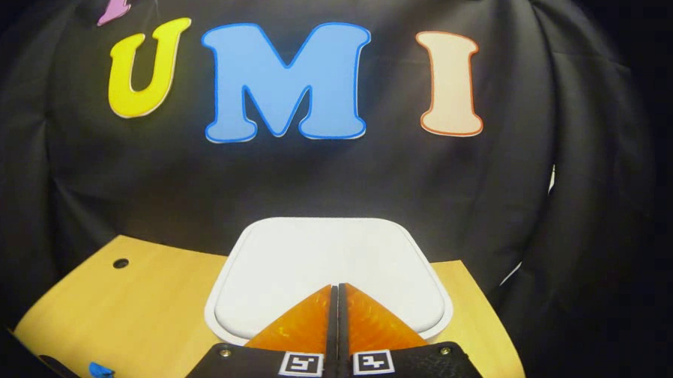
Find the distance between the point at <222, 211> and the camera.
[A] 0.532 meters [B] 1.118 meters
Answer: [A]
checking depth order, the point at <374, 287> or the point at <351, 84> nearer the camera?
[A] the point at <374, 287> [B] the point at <351, 84>
Answer: [A]
The point at <450, 156> is how far from the camera?
[A] 1.329 meters [B] 0.820 meters [C] 0.507 meters
Answer: [C]
If I'm looking through this camera, how far away is the point at <305, 346>?
[A] 0.166 meters [B] 0.079 meters
Answer: [B]
Camera distance of the point at <266, 140>?
[A] 0.230 meters [B] 0.975 meters [C] 0.473 meters
Answer: [C]
distance from camera to the point at <391, 20>?
[A] 0.390 meters [B] 0.671 meters [C] 1.987 meters [D] 1.154 meters
Answer: [A]
Estimate the distance that separates the point at <391, 20> and the point at <450, 156>.
[A] 1.068 meters [B] 0.228 meters [C] 0.381 meters [D] 0.638 meters
Answer: [C]
